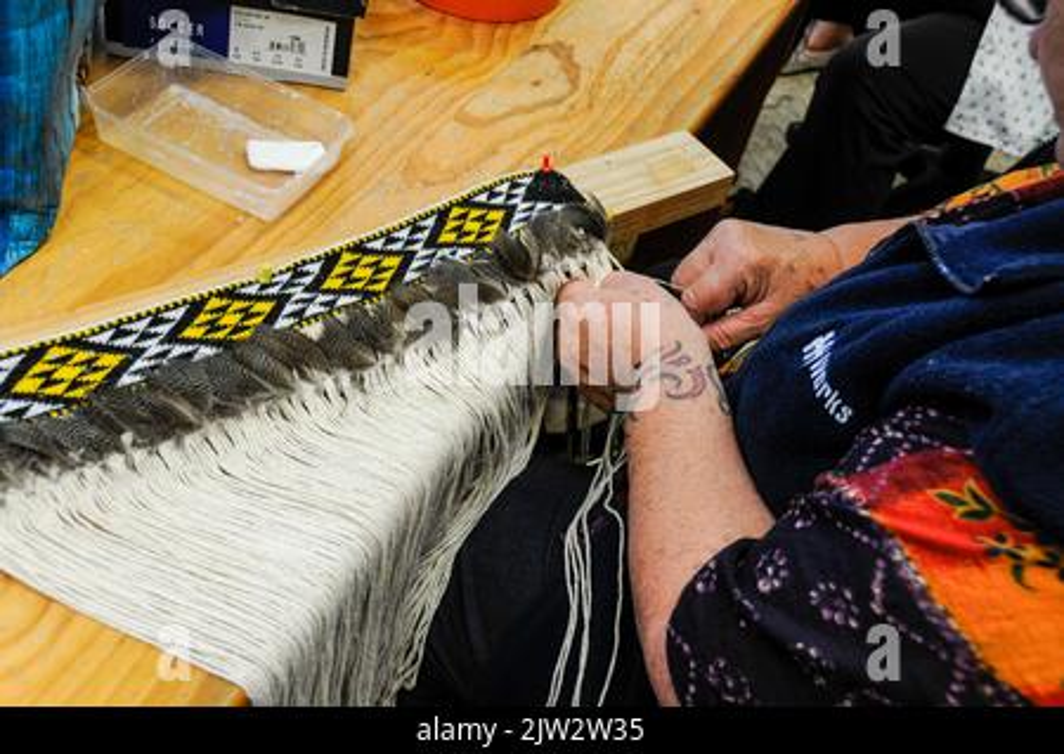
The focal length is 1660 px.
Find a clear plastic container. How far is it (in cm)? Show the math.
Position in the image: (213, 124)
Endpoints: (93, 83), (334, 164)
Size in pixels = sqrt((334 - 93)^2 + (164 - 83)^2) = 254 px
True size ≈ 16.5 cm
Distance = focal length * true size / size in pixels = 1660 * 16.5 / 254 = 107.8 cm
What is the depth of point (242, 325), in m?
0.93
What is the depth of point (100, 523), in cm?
84.0
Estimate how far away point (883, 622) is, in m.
0.78
